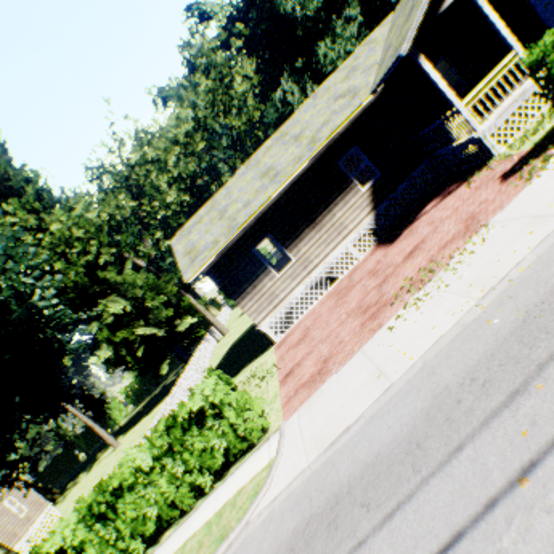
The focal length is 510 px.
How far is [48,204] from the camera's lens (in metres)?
46.1

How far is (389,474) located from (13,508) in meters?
40.4

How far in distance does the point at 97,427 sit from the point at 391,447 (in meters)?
41.5

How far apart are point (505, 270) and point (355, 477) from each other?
4591 mm

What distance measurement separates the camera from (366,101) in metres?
20.3

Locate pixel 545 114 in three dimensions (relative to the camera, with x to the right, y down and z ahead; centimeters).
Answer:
(834, -495, 1604)

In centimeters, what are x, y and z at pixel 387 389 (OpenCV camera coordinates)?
(201, 204, 896)

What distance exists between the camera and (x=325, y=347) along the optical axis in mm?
15000

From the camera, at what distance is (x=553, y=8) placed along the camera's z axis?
2159cm

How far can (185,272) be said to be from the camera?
2137 cm

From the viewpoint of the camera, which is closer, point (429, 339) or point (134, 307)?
point (429, 339)

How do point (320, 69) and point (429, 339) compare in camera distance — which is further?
point (320, 69)

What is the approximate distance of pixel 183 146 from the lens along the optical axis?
63.0 metres

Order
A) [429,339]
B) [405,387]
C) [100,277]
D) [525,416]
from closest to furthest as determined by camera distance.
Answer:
[525,416]
[405,387]
[429,339]
[100,277]

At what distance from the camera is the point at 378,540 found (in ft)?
18.7

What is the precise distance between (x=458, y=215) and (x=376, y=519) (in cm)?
1083

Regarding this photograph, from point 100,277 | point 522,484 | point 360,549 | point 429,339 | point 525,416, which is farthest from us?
point 100,277

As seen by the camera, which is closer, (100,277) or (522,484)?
(522,484)

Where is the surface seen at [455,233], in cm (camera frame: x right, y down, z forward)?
(480, -111, 1368)

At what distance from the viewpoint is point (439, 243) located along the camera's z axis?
14.2 metres

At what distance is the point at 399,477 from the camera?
253 inches

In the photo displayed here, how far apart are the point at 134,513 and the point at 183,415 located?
2854 millimetres

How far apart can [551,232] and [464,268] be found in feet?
7.05
